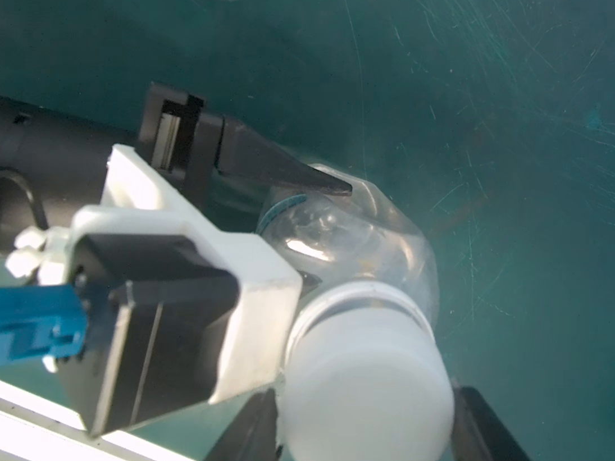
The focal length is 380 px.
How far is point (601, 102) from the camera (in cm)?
27.5
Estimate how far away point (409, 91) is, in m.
0.250
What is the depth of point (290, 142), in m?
0.242
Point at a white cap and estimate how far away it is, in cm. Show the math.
Position in the image: (368, 391)
Edges: (282, 427), (447, 377)
Size in the image = √((447 − 282)² + (427 − 377)²) = 172 px
Real size ≈ 4.0 cm
Distance from the camera = focal length × real size ÷ size in the image = 380 × 4.0 ÷ 172 = 8.8 cm
